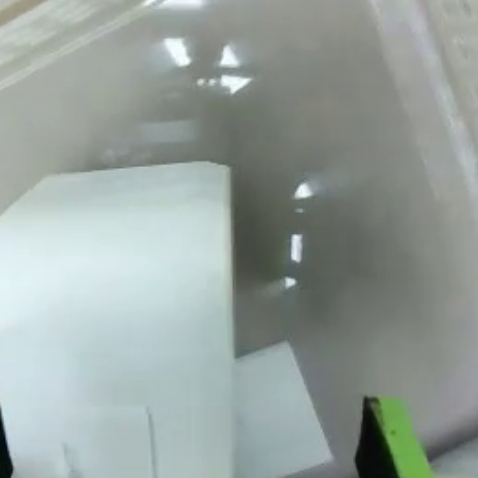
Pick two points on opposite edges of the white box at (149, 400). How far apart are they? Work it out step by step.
Real size ≈ 4.6 cm
Endpoints: (0, 403), (233, 399)
Size in pixels = √((233 − 0)² + (403 − 399)²) = 233 px
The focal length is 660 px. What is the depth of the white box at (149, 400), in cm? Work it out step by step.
Depth = focal length × real size ÷ size in pixels = 660 × 4.6 ÷ 233 = 13.0 cm
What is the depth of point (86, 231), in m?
0.12
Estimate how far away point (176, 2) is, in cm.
17.0
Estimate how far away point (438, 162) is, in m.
0.18
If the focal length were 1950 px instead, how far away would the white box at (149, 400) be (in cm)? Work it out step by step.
Depth = focal length × real size ÷ size in pixels = 1950 × 4.6 ÷ 233 = 38.5 cm
